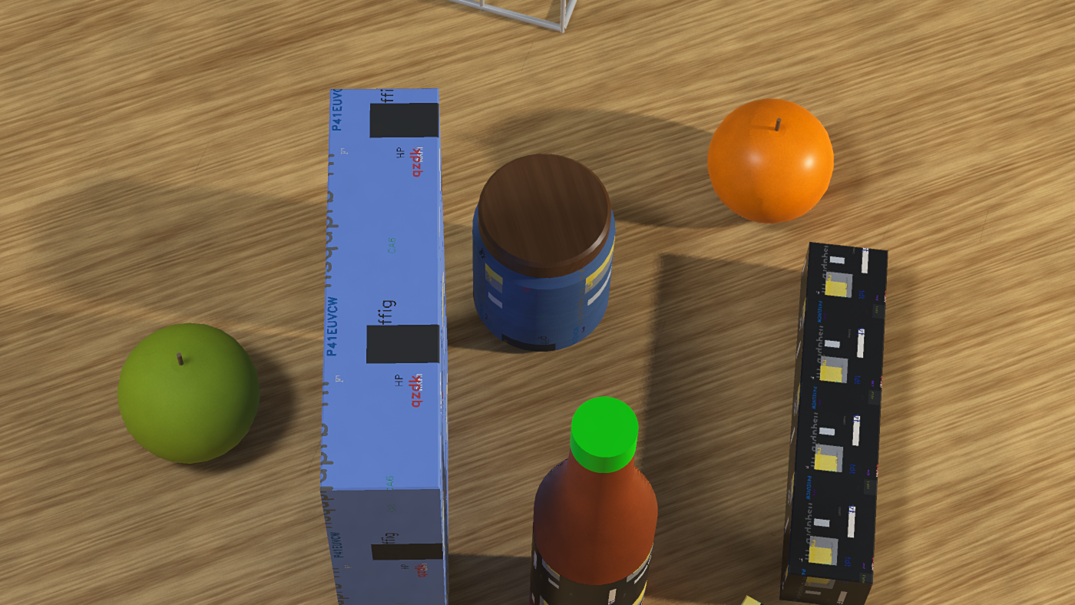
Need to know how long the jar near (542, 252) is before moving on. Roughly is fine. 12cm
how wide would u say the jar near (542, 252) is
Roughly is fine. 8cm
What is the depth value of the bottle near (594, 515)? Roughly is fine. 103cm
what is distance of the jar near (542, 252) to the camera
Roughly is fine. 118cm
